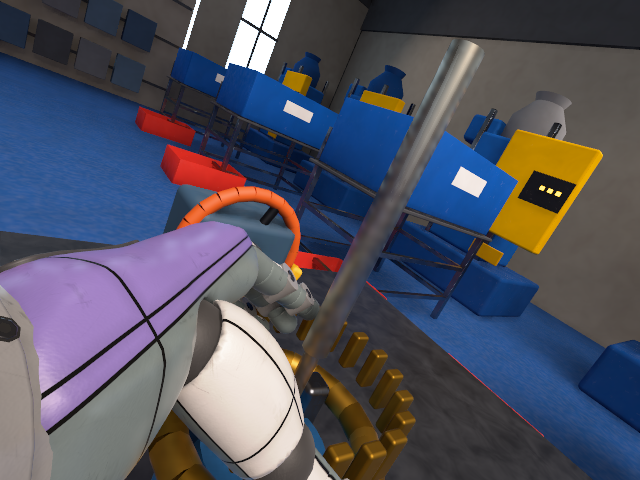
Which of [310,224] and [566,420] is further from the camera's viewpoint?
[310,224]

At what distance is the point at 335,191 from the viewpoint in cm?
646.4

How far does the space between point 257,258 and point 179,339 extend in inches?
2.55

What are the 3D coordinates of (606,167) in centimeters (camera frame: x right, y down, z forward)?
(492.6, -124.7, 606.3)

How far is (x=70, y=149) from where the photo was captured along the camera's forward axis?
3.556 metres

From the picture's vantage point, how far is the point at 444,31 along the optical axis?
8.844 meters

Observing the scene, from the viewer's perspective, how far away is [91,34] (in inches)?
301.84

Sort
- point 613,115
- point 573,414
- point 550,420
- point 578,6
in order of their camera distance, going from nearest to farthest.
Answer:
1. point 550,420
2. point 573,414
3. point 613,115
4. point 578,6

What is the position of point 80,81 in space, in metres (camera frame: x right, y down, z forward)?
(-5.390, -3.567, 7.935)

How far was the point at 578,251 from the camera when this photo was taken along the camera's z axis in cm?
618.3

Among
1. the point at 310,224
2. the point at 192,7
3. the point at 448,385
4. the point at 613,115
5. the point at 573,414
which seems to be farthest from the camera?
the point at 192,7

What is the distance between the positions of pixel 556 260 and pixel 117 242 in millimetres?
6970

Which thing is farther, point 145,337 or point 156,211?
point 156,211

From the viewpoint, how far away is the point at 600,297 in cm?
586.5

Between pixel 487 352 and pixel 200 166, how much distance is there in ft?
11.755

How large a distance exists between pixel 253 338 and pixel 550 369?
176.13 inches

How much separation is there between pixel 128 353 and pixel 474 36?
1010.0cm

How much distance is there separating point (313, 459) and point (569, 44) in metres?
9.033

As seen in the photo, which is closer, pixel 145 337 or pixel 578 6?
pixel 145 337

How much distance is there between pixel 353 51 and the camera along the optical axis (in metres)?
11.499

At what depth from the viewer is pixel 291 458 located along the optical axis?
0.315 feet

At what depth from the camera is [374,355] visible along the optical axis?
23.7cm

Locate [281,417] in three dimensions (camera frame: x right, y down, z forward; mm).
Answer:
(-10, 46, 91)
